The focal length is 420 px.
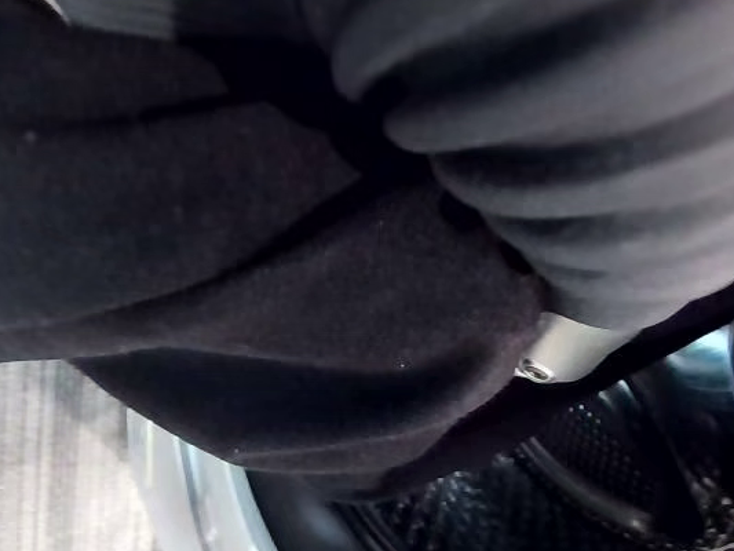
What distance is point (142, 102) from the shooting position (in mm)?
67

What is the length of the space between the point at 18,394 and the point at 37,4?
56.4 centimetres

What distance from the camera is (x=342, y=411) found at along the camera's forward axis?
0.273 ft

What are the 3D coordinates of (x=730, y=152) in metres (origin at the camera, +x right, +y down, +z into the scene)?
(0.049, -0.016, 0.055)

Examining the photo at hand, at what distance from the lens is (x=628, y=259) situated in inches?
2.64

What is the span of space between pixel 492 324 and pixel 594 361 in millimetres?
35

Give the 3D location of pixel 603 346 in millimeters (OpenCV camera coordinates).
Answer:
(51, 15, 87)

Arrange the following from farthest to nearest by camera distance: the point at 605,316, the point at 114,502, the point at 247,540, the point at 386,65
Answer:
1. the point at 114,502
2. the point at 247,540
3. the point at 605,316
4. the point at 386,65

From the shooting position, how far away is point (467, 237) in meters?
0.072

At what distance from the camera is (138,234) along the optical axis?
0.220ft

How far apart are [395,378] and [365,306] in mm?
17

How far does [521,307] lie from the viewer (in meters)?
0.075

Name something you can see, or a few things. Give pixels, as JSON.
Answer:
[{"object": "drum", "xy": [548, 539]}]

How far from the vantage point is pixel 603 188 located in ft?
0.191

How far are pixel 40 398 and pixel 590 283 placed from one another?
61.3 cm

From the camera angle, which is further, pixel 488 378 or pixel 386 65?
pixel 488 378

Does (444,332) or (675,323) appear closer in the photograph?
(444,332)

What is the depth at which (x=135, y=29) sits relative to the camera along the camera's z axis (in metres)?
0.069
